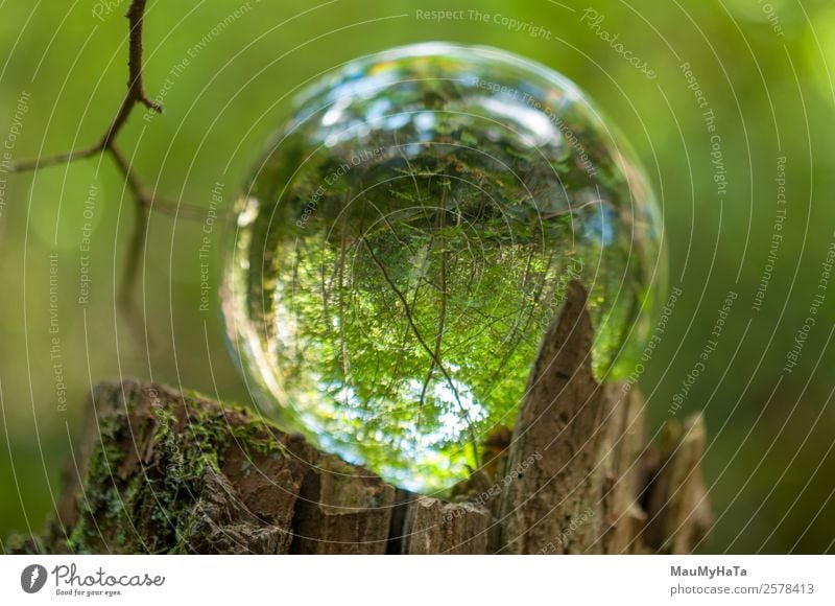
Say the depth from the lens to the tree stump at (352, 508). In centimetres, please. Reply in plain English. The range from the camera to the tree stump at (352, 508) is 20.8 centimetres.
